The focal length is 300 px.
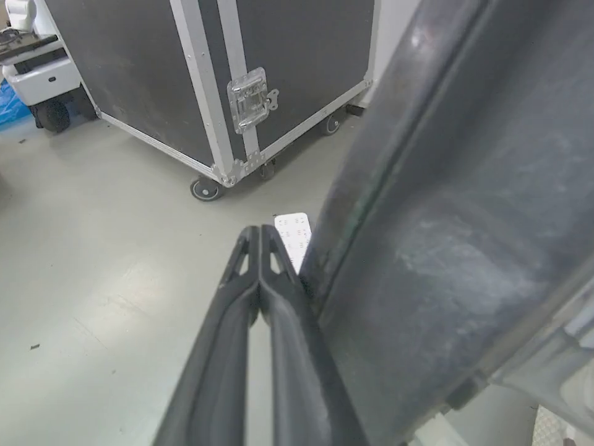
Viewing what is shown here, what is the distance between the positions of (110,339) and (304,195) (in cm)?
66.1

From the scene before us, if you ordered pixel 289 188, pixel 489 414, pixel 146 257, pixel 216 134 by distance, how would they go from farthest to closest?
pixel 289 188 → pixel 146 257 → pixel 216 134 → pixel 489 414

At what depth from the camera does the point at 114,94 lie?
34.81 inches

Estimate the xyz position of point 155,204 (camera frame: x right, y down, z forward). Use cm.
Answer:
(-49.3, -6.4, 100.6)

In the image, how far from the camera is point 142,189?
1.07 meters

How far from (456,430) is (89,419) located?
2.197 feet

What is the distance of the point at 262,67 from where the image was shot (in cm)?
69.8

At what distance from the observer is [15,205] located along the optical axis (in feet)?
3.17

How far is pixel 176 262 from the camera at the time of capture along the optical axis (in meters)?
0.81

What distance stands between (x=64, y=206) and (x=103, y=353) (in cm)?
64.3

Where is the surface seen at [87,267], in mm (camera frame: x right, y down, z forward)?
(-610, 133, 818)

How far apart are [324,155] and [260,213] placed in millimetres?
372

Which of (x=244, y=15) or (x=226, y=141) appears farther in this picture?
(x=226, y=141)

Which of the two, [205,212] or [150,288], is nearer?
[150,288]

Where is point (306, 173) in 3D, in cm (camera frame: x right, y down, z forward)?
(3.0, -17.1, 106.3)

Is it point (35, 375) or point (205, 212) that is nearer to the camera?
point (35, 375)

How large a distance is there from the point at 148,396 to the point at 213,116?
0.60 meters

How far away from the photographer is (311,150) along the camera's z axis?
1.17m

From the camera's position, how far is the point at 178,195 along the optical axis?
3.367 feet

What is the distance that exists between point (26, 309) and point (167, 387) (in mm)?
494

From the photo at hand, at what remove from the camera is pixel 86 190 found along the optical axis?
1064 mm

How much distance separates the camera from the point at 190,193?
1.03m

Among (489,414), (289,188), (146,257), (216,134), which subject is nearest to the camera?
(489,414)
